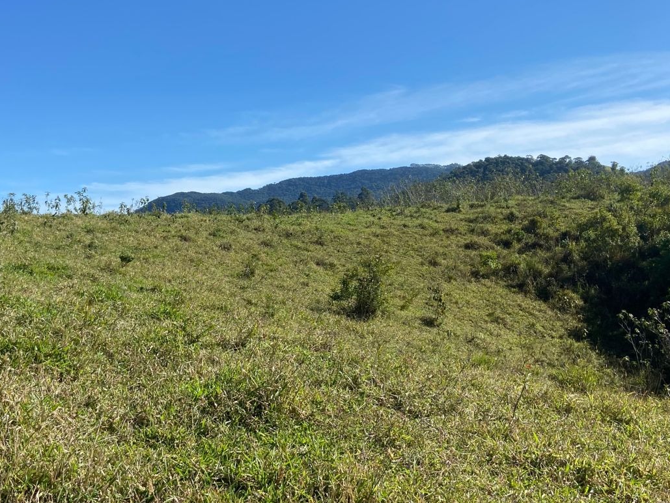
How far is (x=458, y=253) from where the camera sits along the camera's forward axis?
24.1m

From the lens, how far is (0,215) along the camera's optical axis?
60.7 ft

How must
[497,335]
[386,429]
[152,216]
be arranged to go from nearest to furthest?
1. [386,429]
2. [497,335]
3. [152,216]

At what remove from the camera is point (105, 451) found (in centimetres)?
391

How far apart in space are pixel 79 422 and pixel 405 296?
45.1 ft

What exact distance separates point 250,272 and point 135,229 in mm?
7410

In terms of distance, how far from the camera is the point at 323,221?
2862 cm

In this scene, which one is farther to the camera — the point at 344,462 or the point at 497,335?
the point at 497,335

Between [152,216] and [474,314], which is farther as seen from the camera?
[152,216]

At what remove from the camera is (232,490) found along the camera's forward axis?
379 centimetres

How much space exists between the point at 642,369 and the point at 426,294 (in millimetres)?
7203

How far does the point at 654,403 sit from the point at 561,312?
1138 cm

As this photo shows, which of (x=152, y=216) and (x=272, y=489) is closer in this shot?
(x=272, y=489)

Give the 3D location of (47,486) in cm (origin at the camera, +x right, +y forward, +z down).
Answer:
(-203, 334, 166)

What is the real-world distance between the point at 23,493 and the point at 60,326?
13.0 feet

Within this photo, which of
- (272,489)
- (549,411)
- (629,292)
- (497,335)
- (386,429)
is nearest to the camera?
(272,489)

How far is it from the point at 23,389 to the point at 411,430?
3.99m

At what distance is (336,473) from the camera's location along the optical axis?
13.5 feet

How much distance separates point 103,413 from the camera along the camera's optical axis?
15.6 feet

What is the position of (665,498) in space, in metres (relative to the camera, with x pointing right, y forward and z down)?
(2.84, 4.40, 2.14)

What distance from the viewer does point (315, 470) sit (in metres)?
4.20

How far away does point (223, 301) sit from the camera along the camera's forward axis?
443 inches

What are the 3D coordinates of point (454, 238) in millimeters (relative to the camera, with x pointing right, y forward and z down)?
(6130, 26250, -636)
